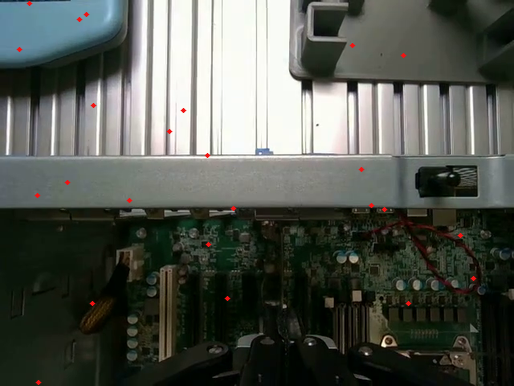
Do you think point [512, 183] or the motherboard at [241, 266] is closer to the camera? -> point [512, 183]
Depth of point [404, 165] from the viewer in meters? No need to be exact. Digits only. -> 0.10
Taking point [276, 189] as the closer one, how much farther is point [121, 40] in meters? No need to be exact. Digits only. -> 0.15
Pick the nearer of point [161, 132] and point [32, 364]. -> point [32, 364]
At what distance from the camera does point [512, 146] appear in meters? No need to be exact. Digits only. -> 0.27
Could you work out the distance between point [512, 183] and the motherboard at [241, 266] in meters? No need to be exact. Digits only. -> 0.19
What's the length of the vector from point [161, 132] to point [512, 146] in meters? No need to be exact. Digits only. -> 0.30
